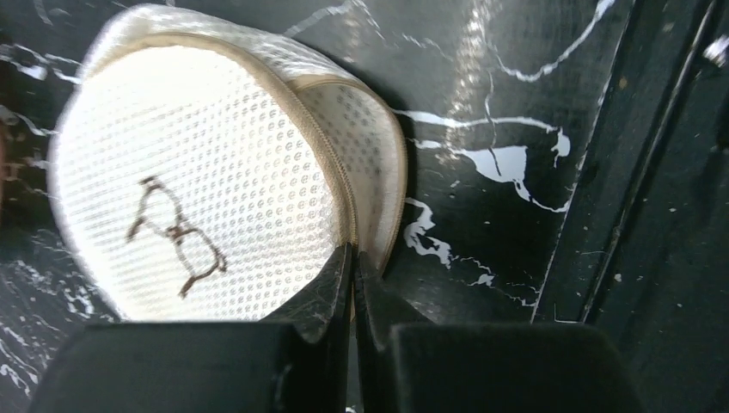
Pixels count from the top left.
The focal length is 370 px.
Hey, which is nearer the camera, the spot at (649, 149) or the spot at (390, 72)?
=> The spot at (649, 149) is closer to the camera.
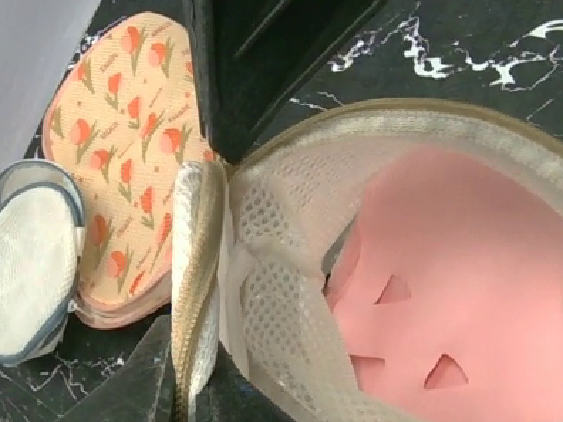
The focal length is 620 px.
Hey, which is nearer the camera, the spot at (147, 64) or the spot at (24, 53)?
=> The spot at (147, 64) is closer to the camera.
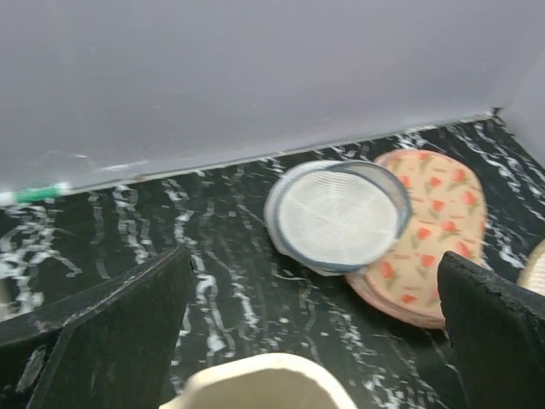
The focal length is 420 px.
Hey, which is nearer the camera, the spot at (406, 298) or the spot at (254, 88)?
=> The spot at (406, 298) is closer to the camera.
